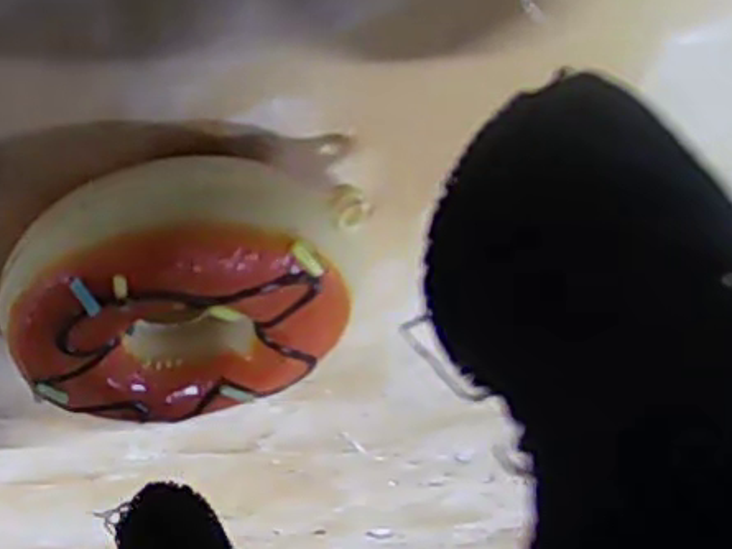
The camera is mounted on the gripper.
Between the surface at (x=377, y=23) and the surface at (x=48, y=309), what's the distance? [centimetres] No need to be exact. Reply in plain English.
5 cm

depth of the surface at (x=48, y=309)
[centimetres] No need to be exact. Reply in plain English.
Looks like 11 cm.

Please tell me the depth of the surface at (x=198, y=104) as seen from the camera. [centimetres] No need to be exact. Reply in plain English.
It's 11 cm away.

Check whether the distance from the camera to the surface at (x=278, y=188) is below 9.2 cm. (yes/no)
No.

